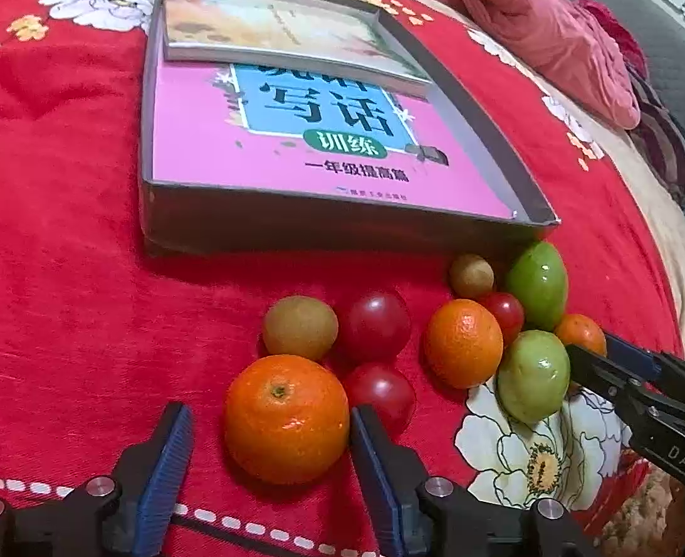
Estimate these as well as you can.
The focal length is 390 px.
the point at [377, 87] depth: 26.8 centimeters
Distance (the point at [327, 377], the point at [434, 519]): 5.3 centimeters
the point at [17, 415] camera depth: 8.3 centimeters
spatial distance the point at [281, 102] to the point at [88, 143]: 11.1 centimeters
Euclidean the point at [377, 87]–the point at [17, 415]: 29.3 centimeters
